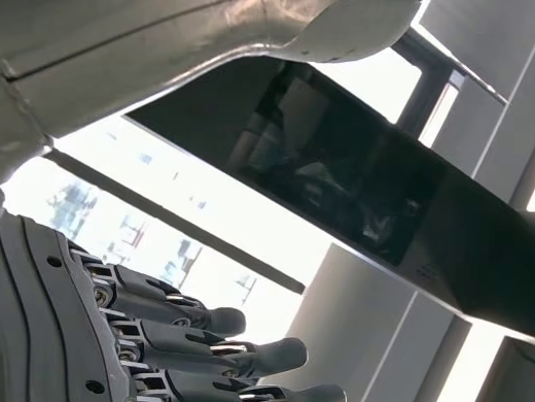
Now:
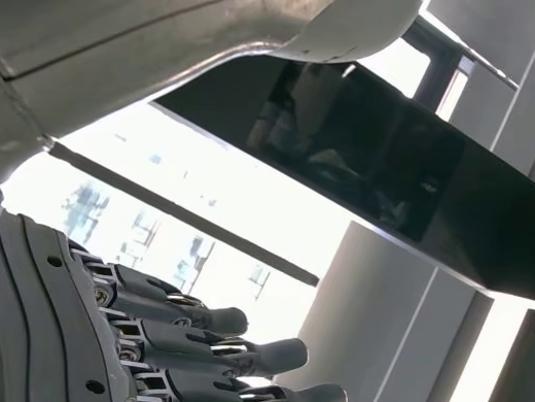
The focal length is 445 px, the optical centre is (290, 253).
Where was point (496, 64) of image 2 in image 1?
[486, 79]
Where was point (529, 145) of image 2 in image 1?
[515, 164]
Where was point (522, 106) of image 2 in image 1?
[509, 123]
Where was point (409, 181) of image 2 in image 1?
[389, 206]
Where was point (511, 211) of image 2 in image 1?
[490, 238]
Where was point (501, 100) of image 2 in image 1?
[489, 115]
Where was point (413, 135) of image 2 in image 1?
[397, 154]
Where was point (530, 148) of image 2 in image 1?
[516, 167]
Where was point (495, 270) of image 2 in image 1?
[472, 297]
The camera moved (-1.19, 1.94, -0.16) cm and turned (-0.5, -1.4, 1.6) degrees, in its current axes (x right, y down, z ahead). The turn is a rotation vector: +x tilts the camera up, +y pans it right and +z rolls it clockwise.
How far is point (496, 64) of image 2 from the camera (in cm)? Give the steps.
In image 1: (486, 79)
Lens distortion: small
Corrected for the turn = (486, 79) rotated by (0.5, 1.4, -1.6) degrees = (495, 67)
Parallax in y = 67 - 64 = 3 px, too small to triangulate
Depth ≈ 223.4 cm
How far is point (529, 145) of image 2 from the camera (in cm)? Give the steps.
In image 1: (515, 164)
Lens distortion: small
Corrected for the turn = (515, 164) rotated by (0.5, 1.4, -1.6) degrees = (527, 152)
Parallax in y = 152 - 145 = 7 px, too small to triangulate
Depth ≈ 221.4 cm
